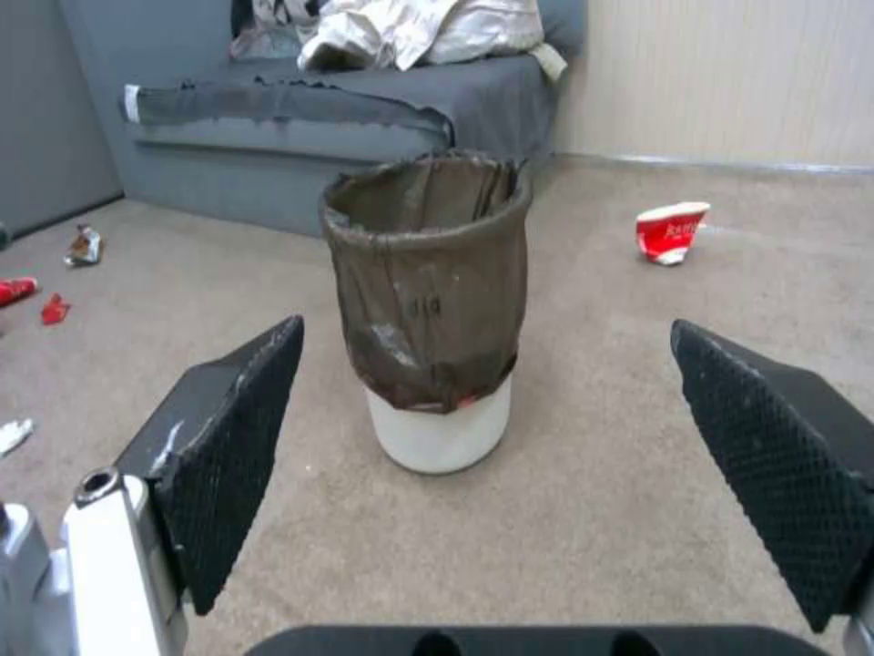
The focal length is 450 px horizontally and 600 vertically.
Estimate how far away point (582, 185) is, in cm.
132.0
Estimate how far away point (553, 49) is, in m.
1.248
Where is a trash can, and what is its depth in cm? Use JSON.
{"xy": [411, 358], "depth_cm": 46.6}
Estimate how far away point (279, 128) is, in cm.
109.8
